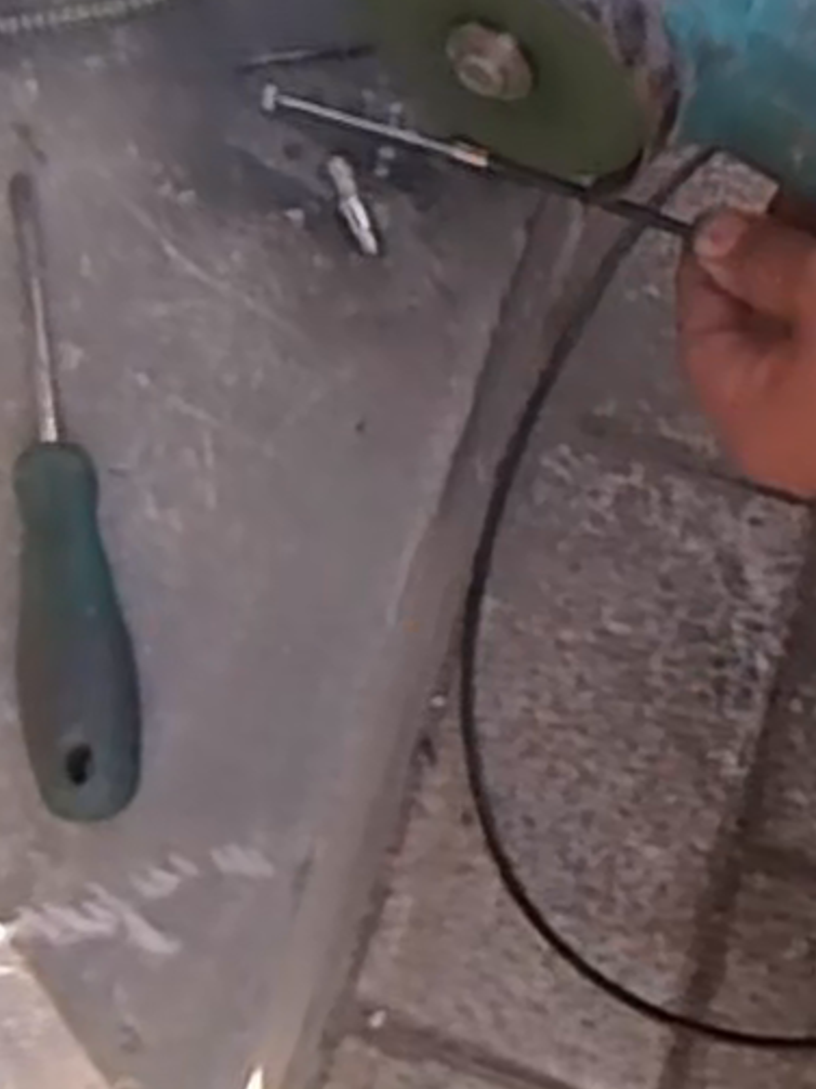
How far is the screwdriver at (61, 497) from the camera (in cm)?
50.1
